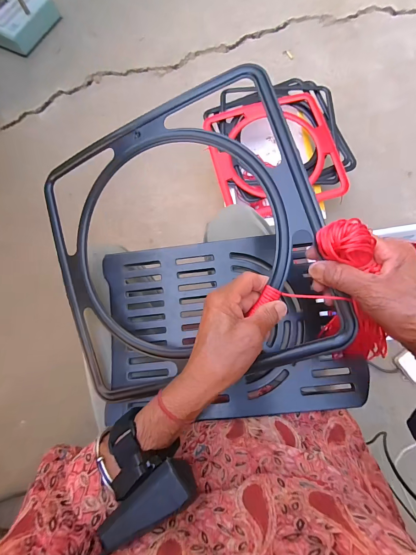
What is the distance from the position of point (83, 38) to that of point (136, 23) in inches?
9.08

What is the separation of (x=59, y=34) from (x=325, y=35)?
109.5cm

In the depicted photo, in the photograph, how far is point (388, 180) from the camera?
36.27 inches

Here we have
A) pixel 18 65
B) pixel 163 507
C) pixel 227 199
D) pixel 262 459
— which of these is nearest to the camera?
pixel 163 507

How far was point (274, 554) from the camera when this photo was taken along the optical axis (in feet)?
0.596

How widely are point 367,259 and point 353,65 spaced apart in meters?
1.162

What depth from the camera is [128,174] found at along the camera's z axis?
3.021 ft

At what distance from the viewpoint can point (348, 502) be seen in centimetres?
20.8

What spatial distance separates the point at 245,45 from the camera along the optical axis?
1.064 m

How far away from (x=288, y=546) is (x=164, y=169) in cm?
103.0

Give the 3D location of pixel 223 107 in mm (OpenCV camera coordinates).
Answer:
(46, -508, 787)

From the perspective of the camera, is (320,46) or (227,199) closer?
(227,199)

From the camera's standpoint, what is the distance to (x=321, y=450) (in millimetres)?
289

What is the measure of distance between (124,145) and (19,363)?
2.882 feet

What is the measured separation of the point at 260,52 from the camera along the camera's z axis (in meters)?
1.063

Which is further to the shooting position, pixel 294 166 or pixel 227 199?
pixel 227 199

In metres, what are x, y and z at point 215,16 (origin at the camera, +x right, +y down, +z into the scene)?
(0.032, -1.107, 1.117)

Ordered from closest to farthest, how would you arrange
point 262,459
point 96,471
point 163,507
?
point 163,507
point 96,471
point 262,459

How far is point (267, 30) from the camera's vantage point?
105.7 cm

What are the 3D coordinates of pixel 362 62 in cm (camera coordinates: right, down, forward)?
(61.6, -85.6, 104.6)

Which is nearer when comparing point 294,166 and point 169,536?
point 169,536

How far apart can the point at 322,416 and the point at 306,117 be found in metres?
0.810

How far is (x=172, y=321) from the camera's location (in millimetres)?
374
